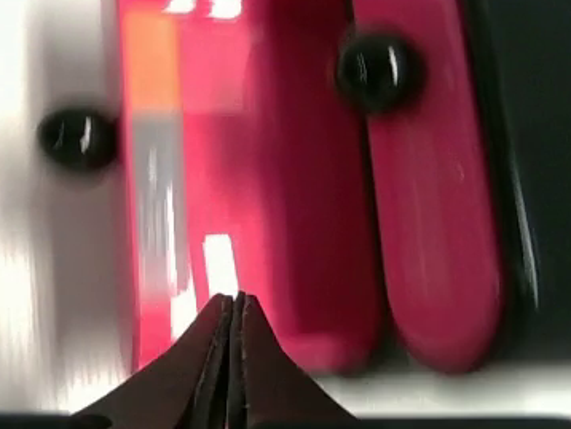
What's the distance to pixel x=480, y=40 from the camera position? about 18.6 centimetres
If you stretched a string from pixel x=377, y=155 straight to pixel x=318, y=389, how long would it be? about 14.3 centimetres
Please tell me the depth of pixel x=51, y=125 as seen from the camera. about 22.3 centimetres
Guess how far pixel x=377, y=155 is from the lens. about 22.2 centimetres
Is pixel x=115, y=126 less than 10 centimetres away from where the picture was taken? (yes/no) no
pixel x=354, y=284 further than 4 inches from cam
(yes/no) yes
